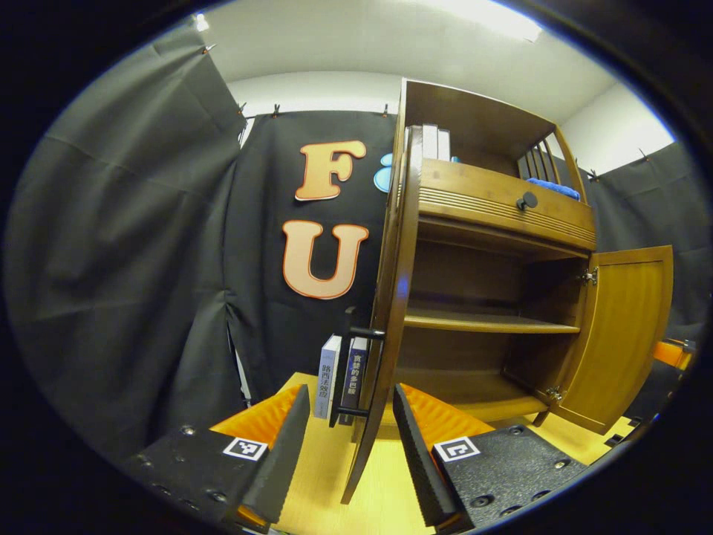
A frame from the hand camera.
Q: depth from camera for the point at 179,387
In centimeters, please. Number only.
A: 52
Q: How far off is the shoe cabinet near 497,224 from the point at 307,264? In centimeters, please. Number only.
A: 66
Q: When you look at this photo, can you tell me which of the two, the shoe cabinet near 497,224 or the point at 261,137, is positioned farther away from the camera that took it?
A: point at 261,137
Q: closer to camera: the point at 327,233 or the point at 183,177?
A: point at 183,177
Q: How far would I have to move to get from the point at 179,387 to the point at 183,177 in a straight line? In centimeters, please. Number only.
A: 78
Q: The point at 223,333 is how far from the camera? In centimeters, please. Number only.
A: 78
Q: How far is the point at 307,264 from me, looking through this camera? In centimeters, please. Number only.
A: 88
